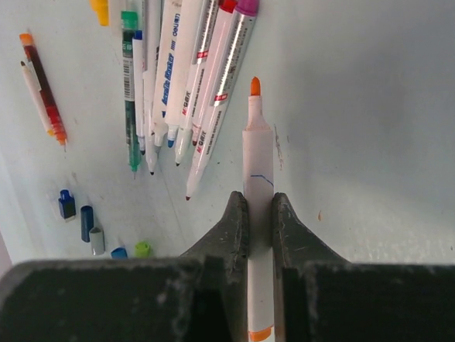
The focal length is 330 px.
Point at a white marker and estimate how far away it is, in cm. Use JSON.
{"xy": [184, 37], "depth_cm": 18.2}
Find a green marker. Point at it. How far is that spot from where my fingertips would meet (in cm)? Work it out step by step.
Where the fingertips would meet: pixel (261, 200), depth ≈ 14.9 cm
Green marker: pixel (129, 16), depth ≈ 21.4 cm
Forward = object depth − fingertip depth = 21.4 − 14.9 = 6.5 cm
Right of the fingertips ≈ -8.6 cm
Down from the fingertips ≈ -11.1 cm
Straight-line distance = √(forward² + right² + down²) = √(6.5² + (-8.6)² + (-11.1)²) = 15.5 cm
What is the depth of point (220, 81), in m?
0.174
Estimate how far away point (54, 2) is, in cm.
28.4
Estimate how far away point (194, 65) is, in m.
0.182
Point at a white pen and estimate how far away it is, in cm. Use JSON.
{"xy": [245, 10], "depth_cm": 15.3}
